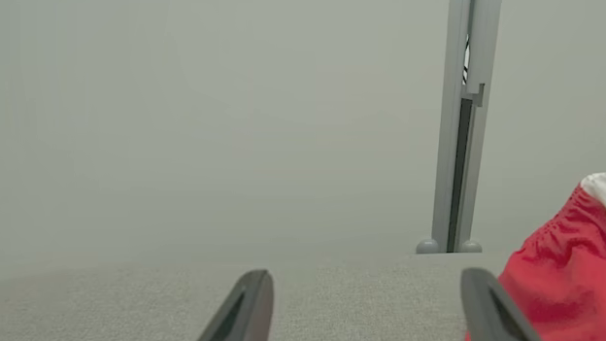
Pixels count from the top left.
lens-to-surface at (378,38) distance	0.732 meters
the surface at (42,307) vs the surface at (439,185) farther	the surface at (439,185)
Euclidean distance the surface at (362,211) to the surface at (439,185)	0.138 meters
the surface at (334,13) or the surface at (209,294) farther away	the surface at (334,13)
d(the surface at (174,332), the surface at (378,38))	0.531 meters
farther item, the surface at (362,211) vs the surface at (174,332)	the surface at (362,211)
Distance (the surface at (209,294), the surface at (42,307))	0.139 meters
